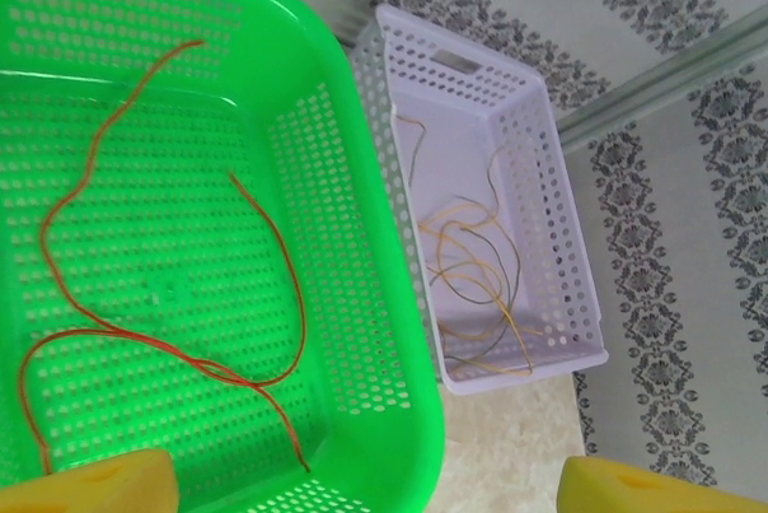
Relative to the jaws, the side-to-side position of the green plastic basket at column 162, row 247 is 144 mm to the left.
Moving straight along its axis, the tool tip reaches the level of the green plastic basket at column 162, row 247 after 257 mm.
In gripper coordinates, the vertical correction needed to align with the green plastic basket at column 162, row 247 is 51 mm down.
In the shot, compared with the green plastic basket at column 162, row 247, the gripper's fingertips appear lower.
